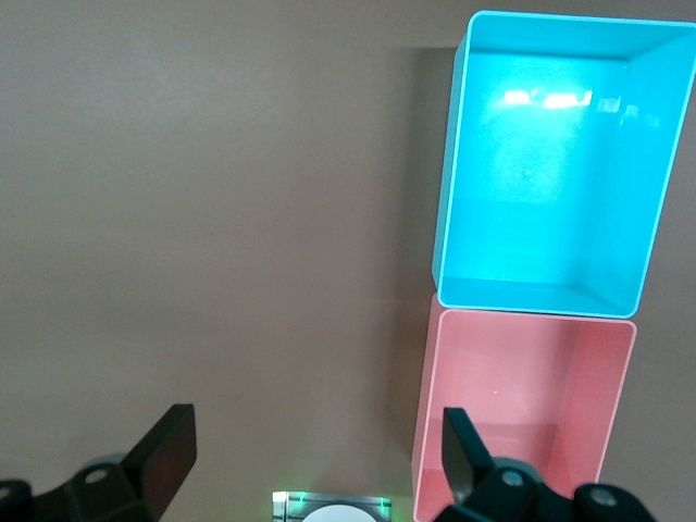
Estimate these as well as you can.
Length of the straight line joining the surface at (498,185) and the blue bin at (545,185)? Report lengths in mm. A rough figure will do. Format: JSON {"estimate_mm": 63}
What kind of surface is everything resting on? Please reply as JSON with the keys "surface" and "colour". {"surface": "plain, smooth flat surface", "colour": "greyish brown"}
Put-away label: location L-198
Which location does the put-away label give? The label gives location L-198.
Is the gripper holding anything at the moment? No, there is nothing held between its fingers.
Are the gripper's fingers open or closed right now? The gripper is open, with its two fingers spread well apart.
